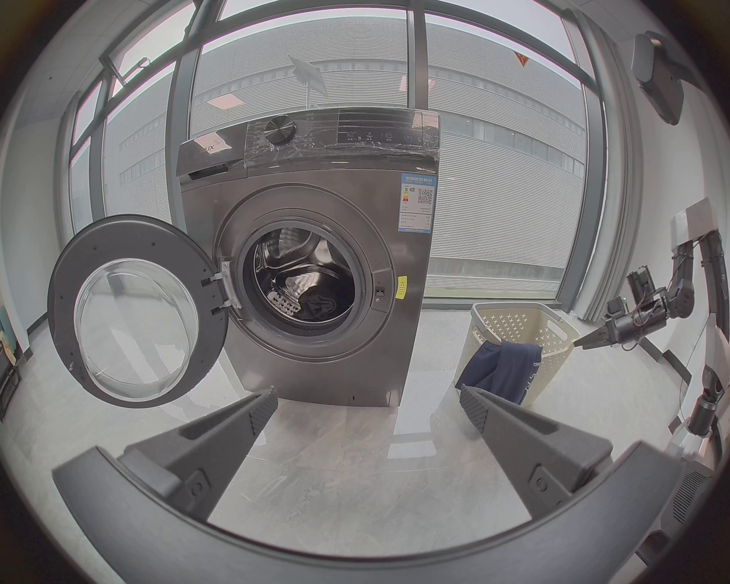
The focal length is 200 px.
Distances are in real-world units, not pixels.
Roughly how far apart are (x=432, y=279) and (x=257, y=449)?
1.28m

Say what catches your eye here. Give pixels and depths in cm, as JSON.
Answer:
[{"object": "washing machine", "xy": [335, 191], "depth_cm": 34.5}, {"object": "navy garment", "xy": [503, 368], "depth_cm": 41.9}, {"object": "dark garment", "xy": [315, 302], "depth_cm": 58.9}, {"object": "floor", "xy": [358, 471], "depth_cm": 44.4}, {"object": "laundry basket", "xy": [532, 324], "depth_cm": 66.1}]

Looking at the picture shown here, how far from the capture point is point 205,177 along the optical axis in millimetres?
325

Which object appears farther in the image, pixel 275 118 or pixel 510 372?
pixel 510 372

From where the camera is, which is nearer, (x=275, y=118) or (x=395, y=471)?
(x=275, y=118)

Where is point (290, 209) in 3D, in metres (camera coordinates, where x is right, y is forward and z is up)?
(-0.152, 0.370, 0.167)

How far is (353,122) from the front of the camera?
285 mm

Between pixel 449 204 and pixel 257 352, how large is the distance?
3.971 ft

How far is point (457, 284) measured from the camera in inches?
51.23

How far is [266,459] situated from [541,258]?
1973 millimetres

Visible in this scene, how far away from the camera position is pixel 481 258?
1.21 m

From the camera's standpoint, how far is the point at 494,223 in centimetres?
110.4

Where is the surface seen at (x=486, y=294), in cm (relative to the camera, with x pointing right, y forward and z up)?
(90.2, 133.4, -2.3)

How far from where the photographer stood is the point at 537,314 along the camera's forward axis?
0.64 m

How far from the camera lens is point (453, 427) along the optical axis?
22.00 inches

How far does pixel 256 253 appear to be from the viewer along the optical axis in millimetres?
485

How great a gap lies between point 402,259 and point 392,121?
26.6cm

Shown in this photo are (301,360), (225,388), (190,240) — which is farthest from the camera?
(225,388)
